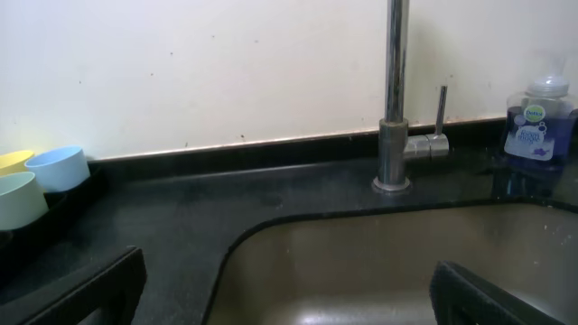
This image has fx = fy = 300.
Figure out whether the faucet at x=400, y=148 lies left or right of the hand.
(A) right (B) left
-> A
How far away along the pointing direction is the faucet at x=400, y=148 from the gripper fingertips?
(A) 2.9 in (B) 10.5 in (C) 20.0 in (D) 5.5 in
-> B
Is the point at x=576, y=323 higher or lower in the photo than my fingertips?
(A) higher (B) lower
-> B
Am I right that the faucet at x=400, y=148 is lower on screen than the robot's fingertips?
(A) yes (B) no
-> B
